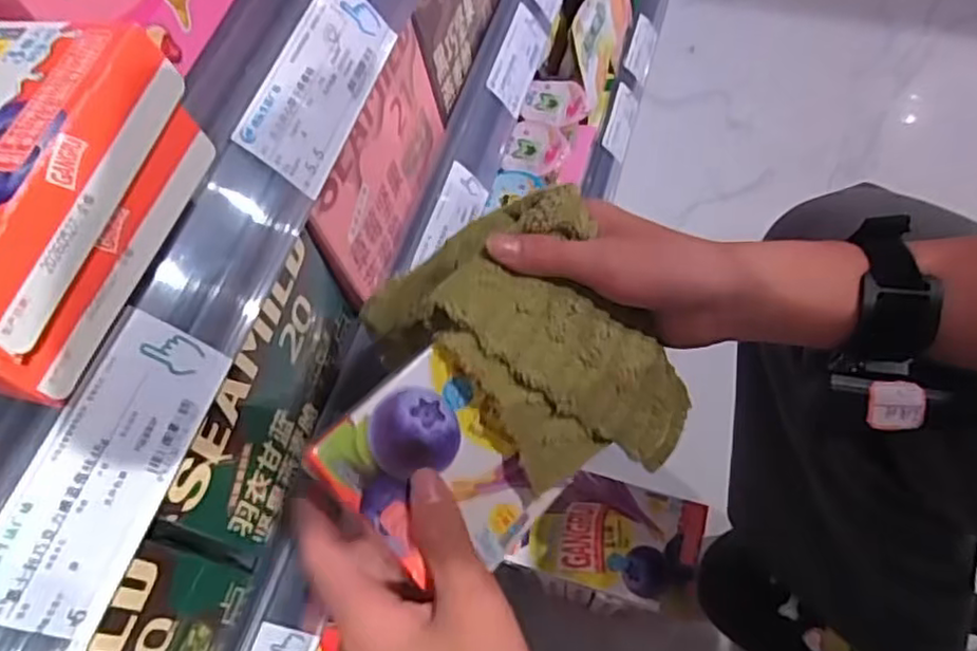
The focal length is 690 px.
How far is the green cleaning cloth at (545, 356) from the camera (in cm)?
33.5
